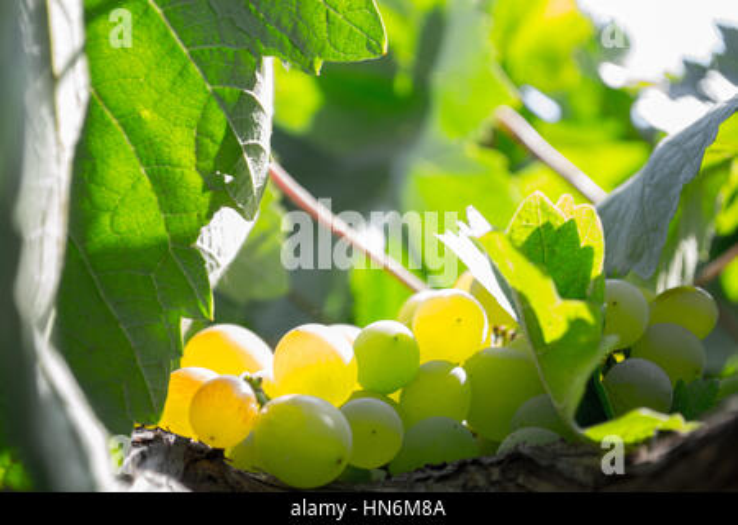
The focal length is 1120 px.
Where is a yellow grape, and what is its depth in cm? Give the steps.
Location: (227, 350)
Endpoints: (184, 348), (271, 353)
Apparent size = √((271 − 184)² + (353 − 348)²) = 87 px
True size ≈ 1.6 cm
Depth = focal length × true size / apparent size = 1120 × 1.6 / 87 = 20.6 cm
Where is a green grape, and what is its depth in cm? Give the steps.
Location: (302, 440)
Endpoints: (259, 415), (345, 465)
Apparent size = √((345 − 259)² + (465 − 415)²) = 99 px
True size ≈ 1.5 cm
Depth = focal length × true size / apparent size = 1120 × 1.5 / 99 = 17.0 cm
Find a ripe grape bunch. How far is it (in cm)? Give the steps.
Location: (415, 386)
Endpoints: (159, 425), (701, 346)
Apparent size = √((701 − 159)² + (425 − 346)²) = 548 px
True size ≈ 9.0 cm
Depth = focal length × true size / apparent size = 1120 × 9.0 / 548 = 18.4 cm
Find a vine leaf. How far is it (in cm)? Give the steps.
Location: (546, 287)
Endpoints: (517, 210), (573, 425)
Apparent size = √((573 − 517)² + (425 − 210)²) = 222 px
True size ≈ 3.2 cm
Depth = focal length × true size / apparent size = 1120 × 3.2 / 222 = 16.1 cm
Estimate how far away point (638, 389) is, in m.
0.174
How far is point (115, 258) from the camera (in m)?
0.178
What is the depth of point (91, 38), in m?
0.180
